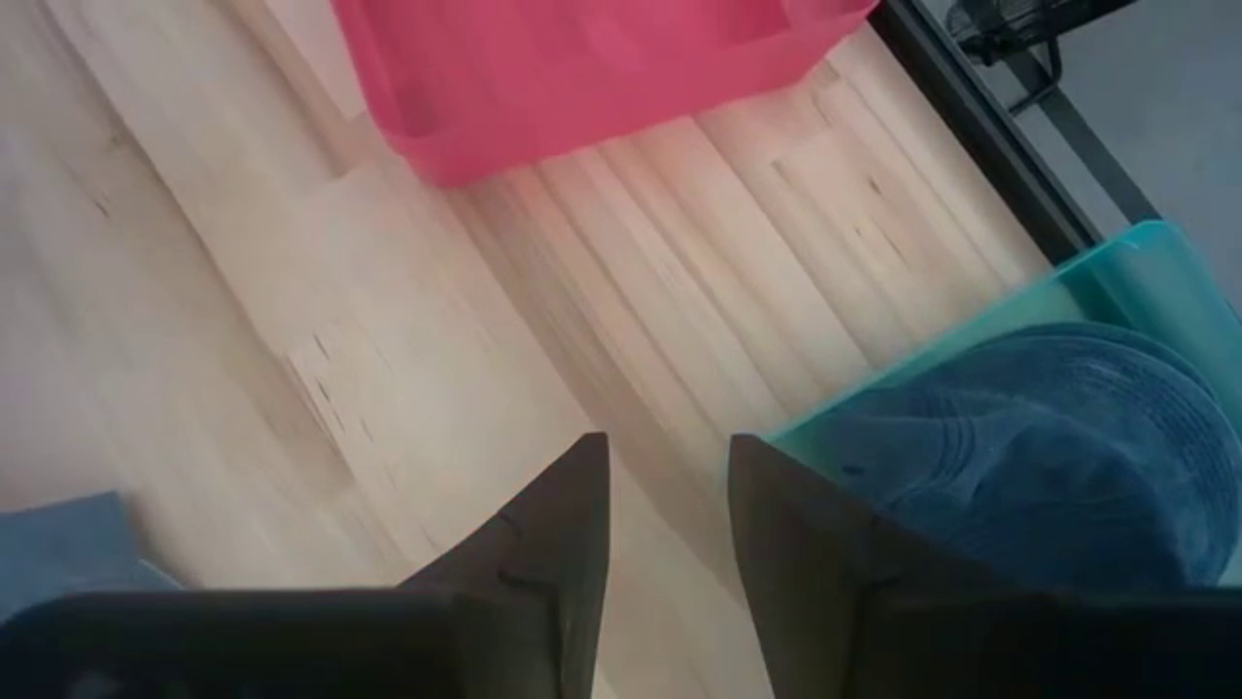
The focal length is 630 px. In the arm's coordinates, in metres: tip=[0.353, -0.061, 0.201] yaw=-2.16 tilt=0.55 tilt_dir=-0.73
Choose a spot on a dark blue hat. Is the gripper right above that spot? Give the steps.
Dark blue hat: at (1027, 447)
Spot straight below the gripper: (603, 466)
Offset right in the image ≈ 0.171 m
Offset up in the image ≈ 0.009 m
Image right, in the arm's axes = (cos(yaw), sin(yaw)) = (cos(-2.16), sin(-2.16)) = (-0.556, -0.831)
Image up, in the arm's axes = (-sin(yaw), cos(yaw)) = (0.831, -0.556)
Move = offset right × image right + offset up × image up = 0.171 × (-0.556, -0.831) + 0.009 × (0.831, -0.556) = (-0.088, -0.147) m
Goal = tip + move = (0.353, -0.061) + (-0.088, -0.147) = (0.265, -0.208) m
Distance to move = √((-0.088)² + (-0.147)²) = 0.171 m
Lined up (within 0.02 m)? 0.171 ≥ 0.02, so no
